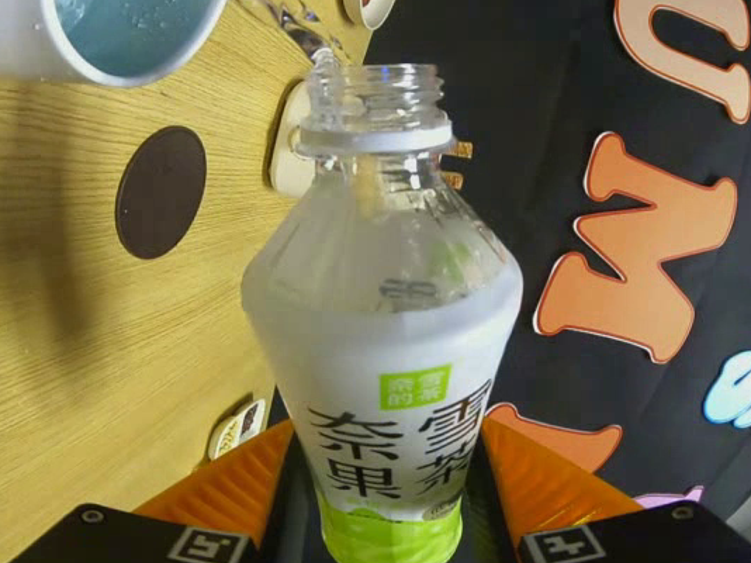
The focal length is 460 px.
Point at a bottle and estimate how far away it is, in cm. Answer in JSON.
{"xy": [381, 282], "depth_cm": 7.7}
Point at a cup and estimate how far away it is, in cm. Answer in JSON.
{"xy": [37, 3], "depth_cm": 5.8}
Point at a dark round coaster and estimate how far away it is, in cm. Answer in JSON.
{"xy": [169, 165], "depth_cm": 27.4}
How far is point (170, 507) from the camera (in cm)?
8.0
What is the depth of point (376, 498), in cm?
10.3
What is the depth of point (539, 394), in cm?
67.7
